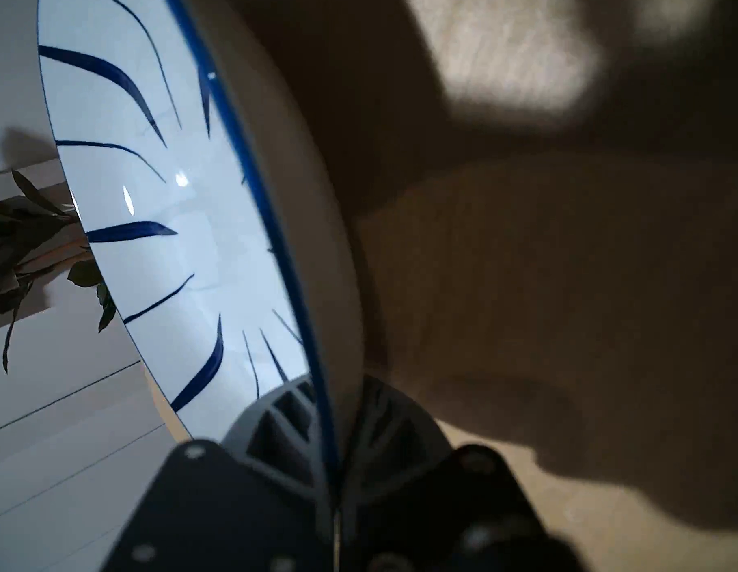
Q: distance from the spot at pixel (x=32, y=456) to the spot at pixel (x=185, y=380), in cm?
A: 232.1 centimeters
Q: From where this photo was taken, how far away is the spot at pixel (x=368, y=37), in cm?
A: 7.3 centimeters
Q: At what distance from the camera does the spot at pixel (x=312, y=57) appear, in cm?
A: 8.5 centimeters
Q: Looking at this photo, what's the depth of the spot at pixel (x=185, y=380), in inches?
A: 8.0 inches
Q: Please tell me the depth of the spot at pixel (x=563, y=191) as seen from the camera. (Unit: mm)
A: 63 millimeters
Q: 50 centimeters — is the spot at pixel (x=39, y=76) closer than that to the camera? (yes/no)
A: No
